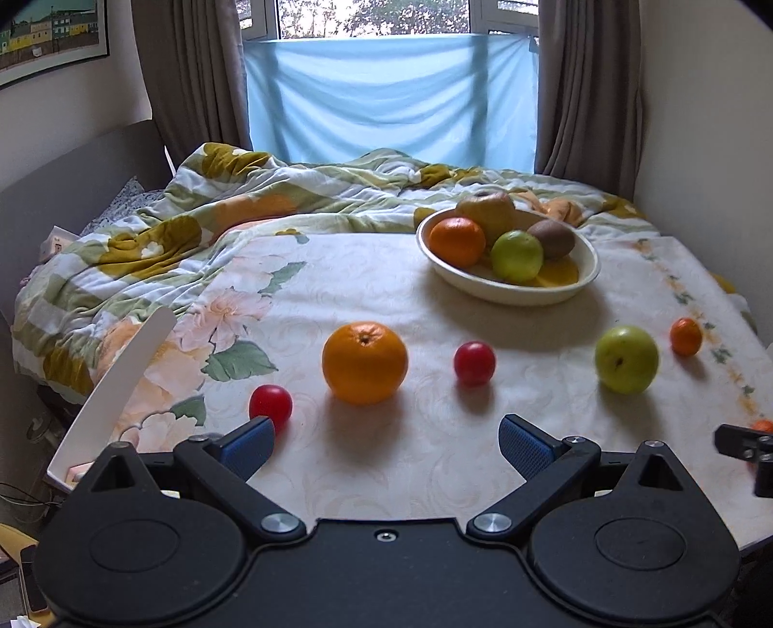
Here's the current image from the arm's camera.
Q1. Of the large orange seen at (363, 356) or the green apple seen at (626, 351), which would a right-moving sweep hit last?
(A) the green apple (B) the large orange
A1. A

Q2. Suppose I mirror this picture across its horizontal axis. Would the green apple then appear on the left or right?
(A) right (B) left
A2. A

